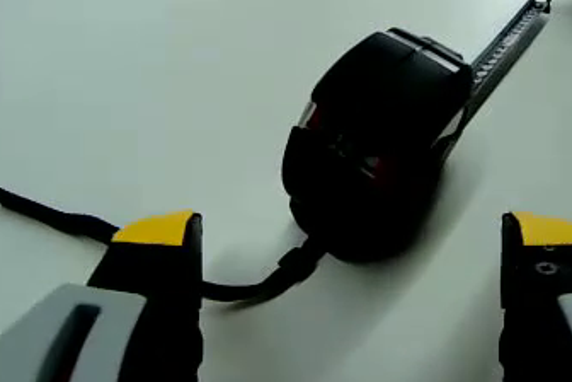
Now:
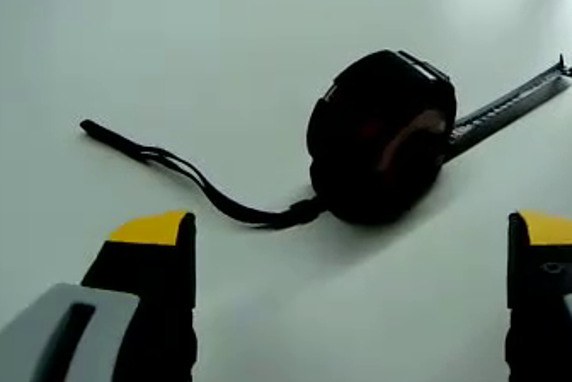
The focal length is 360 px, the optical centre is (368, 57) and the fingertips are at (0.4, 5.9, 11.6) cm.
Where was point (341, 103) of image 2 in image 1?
[327, 126]
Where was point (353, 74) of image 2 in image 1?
[337, 78]
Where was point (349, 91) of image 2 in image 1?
[337, 105]
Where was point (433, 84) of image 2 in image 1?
[455, 78]
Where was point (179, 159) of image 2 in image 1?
[109, 226]
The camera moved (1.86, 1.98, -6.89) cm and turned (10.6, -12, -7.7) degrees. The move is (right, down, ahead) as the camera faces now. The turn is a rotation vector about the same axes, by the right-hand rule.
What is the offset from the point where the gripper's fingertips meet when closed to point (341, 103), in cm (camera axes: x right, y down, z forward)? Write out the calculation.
Same point in image 1: (327, 126)
Lens distortion: small
Corrected for the turn = (327, 126) rotated by (-10.6, 12, 7.7) degrees = (389, 197)
Shift in y = 197 − 103 = 94 px
Pixels from centre = 197 − 57 = 140 px
Depth = (focal length × move down − pixels from centre × move ahead) ÷ shift = (360 × 1.98 − 140 × (-6.89)) ÷ 94 = (712.8 − (-964.6)) ÷ 94 = 1677.4 ÷ 94 = 17.8 cm
Right of the camera = (x − centre x) × depth ÷ focal length = (341 − 368) × 17.8 ÷ 360 = -1.3 cm
Down from the camera = (y − centre y) × depth ÷ focal length = (103 − 57) × 17.8 ÷ 360 = 2.3 cm
From the fingertips = (right, down, depth) − fingertips = (-1.3, 2.3, 17.8) − (0.4, 5.9, 11.6) = (-1.7, -3.6, 6.2) cm
Between the fingers? no
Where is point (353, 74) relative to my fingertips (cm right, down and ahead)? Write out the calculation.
Same point in image 1: (337, 78)
Lens distortion: small
Corrected for the turn = (337, 78) rotated by (-10.6, 12, 7.7) degrees = (406, 147)
Shift in y = 147 − 74 = 73 px
Pixels from centre = 147 − 57 = 90 px
Depth = (focal length × move down − pixels from centre × move ahead) ÷ shift = (360 × 1.98 − 90 × (-6.89)) ÷ 73 = (712.8 − (-620.1)) ÷ 73 = 1332.9 ÷ 73 = 18.3 cm
Right of the camera = (x − centre x) × depth ÷ focal length = (353 − 368) × 18.3 ÷ 360 = -0.8 cm
Down from the camera = (y − centre y) × depth ÷ focal length = (74 − 57) × 18.3 ÷ 360 = 0.9 cm
From the fingertips = (right, down, depth) − fingertips = (-0.8, 0.9, 18.3) − (0.4, 5.9, 11.6) = (-1.2, -5.0, 6.7) cm
Between the fingers? no
